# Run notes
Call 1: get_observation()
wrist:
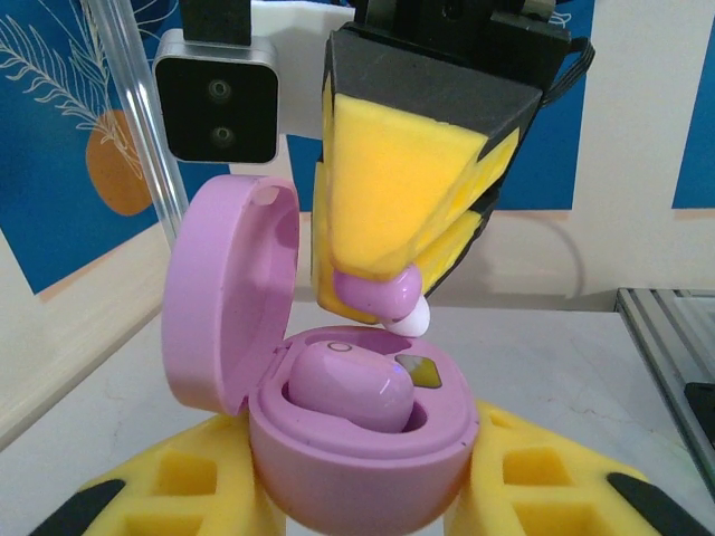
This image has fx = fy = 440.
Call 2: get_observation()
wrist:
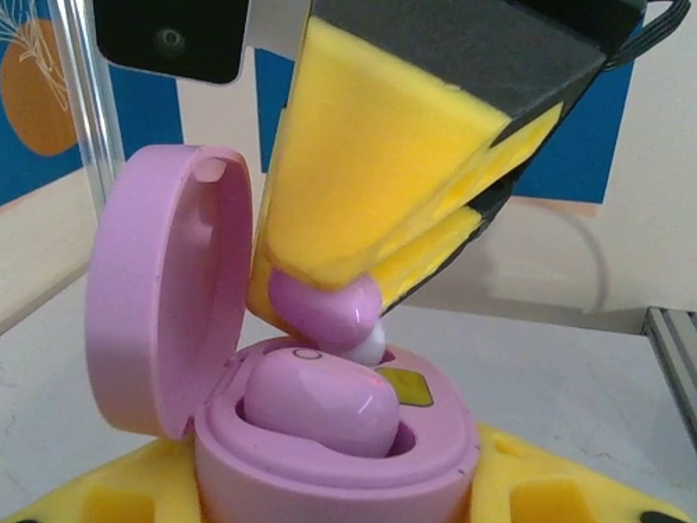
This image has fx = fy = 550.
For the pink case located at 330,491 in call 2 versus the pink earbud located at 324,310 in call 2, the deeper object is the pink earbud.
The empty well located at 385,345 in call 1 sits 10.0 cm from the camera.
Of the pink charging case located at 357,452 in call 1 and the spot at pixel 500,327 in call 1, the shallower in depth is the pink charging case located at 357,452 in call 1.
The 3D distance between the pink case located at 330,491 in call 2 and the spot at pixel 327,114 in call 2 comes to 5.1 cm.
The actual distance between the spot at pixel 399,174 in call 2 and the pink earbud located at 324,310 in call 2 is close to 2.4 cm.
